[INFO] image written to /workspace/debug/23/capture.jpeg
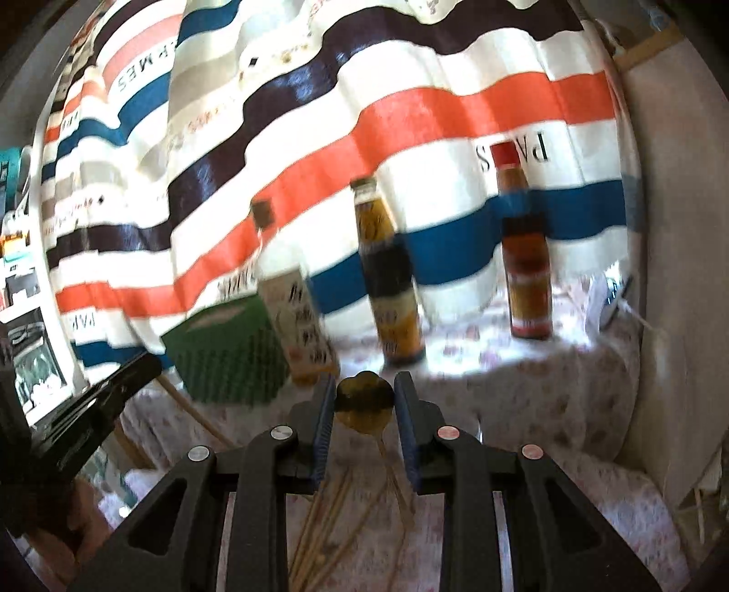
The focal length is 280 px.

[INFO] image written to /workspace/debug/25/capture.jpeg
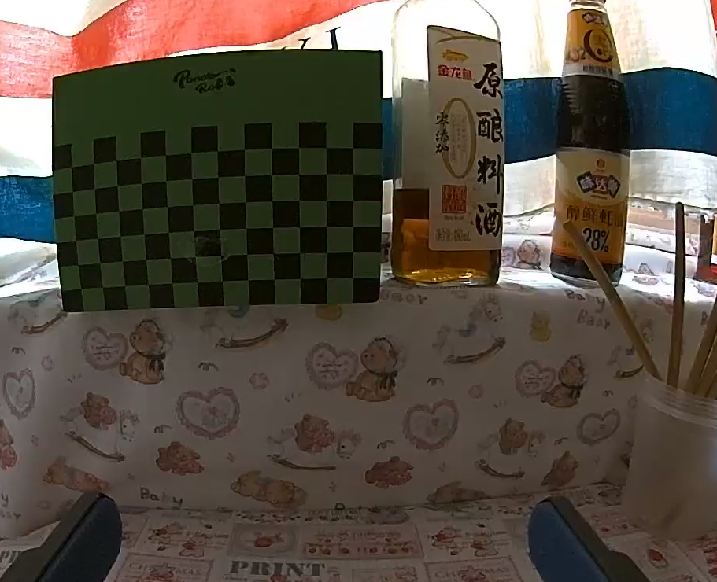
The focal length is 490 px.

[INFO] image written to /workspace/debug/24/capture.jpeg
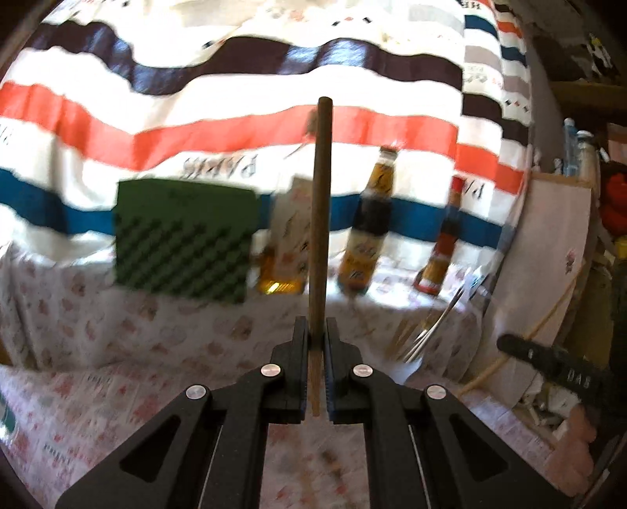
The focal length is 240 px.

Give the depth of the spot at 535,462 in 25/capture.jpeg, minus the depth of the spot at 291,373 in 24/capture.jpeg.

22.6 centimetres

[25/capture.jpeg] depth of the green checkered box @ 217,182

22.7 centimetres

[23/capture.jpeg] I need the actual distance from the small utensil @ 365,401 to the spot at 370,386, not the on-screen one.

0.7 centimetres

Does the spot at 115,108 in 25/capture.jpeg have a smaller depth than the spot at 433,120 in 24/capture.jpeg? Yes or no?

yes

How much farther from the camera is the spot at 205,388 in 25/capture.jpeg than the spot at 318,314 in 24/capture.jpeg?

15.5 centimetres

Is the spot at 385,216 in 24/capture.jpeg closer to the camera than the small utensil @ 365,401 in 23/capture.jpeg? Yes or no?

no

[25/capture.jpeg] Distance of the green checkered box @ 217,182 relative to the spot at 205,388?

11.5 centimetres

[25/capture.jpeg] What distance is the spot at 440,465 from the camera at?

29.0 centimetres

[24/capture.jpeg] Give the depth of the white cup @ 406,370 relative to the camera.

29.6 centimetres

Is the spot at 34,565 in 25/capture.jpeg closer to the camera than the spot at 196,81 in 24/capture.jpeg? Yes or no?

yes

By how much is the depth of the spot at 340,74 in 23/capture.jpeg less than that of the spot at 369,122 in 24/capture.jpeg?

8.7 centimetres

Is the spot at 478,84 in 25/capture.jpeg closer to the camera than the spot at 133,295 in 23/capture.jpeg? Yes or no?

yes

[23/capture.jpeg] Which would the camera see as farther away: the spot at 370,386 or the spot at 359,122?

the spot at 359,122

